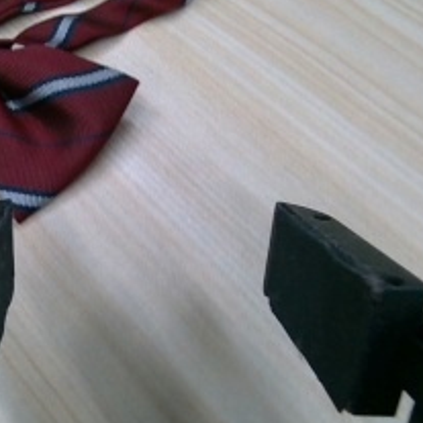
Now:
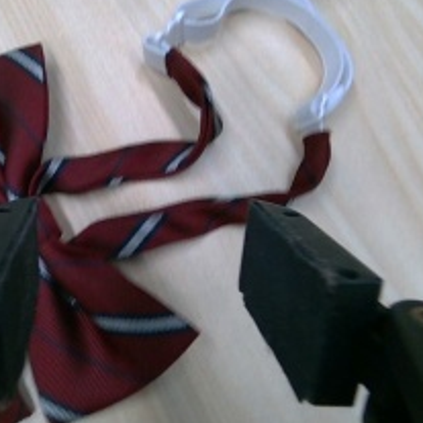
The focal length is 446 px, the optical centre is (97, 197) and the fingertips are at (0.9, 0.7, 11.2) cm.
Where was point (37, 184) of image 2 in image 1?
out of view
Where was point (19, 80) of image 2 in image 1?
out of view
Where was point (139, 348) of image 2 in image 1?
[86, 102]
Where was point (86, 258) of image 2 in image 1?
[15, 45]
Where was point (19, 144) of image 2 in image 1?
out of view
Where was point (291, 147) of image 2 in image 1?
out of view
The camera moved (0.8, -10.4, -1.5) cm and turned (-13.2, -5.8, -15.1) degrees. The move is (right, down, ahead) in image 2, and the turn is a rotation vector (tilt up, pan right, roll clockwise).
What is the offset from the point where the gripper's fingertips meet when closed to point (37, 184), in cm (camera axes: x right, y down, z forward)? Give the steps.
Match in image 1: out of view, so can't triangulate
Depth ≈ 15.5 cm
Right of the camera = (x - centre x) · depth / focal length = (37 - 97) · 15.5 / 446 = -2.1 cm
Down from the camera = (y - centre y) · depth / focal length = (184 - 197) · 15.5 / 446 = -0.5 cm
From the fingertips = (right, down, depth) - fingertips = (-2.1, -0.5, 15.5) - (0.9, 0.7, 11.2) = (-3.0, -1.2, 4.3) cm
If I closed now, would that point be between the fingertips? no
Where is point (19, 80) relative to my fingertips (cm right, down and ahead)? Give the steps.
Match in image 1: out of view, so can't triangulate
Depth ≈ 15.9 cm
Right of the camera = (x - centre x) · depth / focal length = (19 - 97) · 15.9 / 446 = -2.8 cm
Down from the camera = (y - centre y) · depth / focal length = (80 - 197) · 15.9 / 446 = -4.2 cm
From the fingertips = (right, down, depth) - fingertips = (-2.8, -4.2, 15.9) - (0.9, 0.7, 11.2) = (-3.7, -4.9, 4.7) cm
If I closed now, would that point be between the fingertips? no
